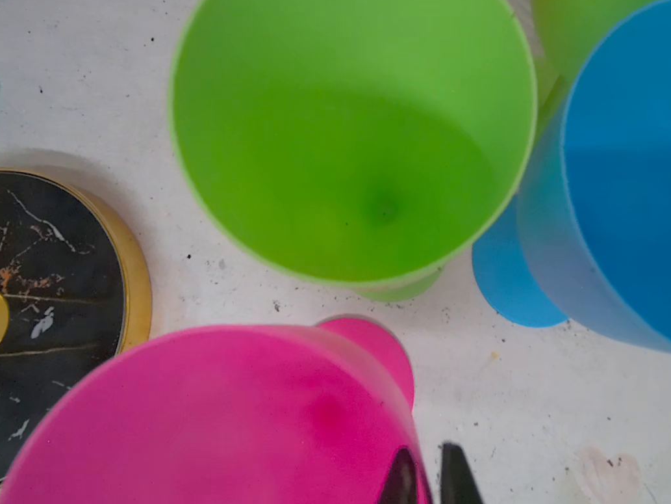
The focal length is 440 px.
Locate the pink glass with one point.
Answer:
(221,450)

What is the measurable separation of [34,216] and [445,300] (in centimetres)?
22.7

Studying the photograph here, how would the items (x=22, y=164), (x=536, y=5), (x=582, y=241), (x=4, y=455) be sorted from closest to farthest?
1. (x=582, y=241)
2. (x=536, y=5)
3. (x=4, y=455)
4. (x=22, y=164)

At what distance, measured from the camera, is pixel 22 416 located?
260 millimetres

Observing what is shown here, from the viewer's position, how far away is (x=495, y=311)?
242 millimetres

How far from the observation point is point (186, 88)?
107 mm

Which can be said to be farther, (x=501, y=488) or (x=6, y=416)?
(x=6, y=416)

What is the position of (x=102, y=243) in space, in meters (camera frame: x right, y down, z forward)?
(-0.118, -0.006, 0.264)

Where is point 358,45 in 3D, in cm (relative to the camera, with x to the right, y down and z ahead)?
(0.8, -6.1, 13.6)

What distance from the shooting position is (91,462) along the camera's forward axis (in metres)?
0.109

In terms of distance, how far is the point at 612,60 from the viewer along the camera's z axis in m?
0.099

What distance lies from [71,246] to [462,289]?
212 millimetres

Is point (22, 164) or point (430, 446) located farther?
point (22, 164)

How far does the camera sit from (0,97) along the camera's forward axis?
1.022 ft

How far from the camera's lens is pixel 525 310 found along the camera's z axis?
238 mm

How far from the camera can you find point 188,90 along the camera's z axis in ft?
0.351

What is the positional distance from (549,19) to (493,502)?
0.735 feet

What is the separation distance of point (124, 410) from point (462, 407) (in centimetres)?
18.2
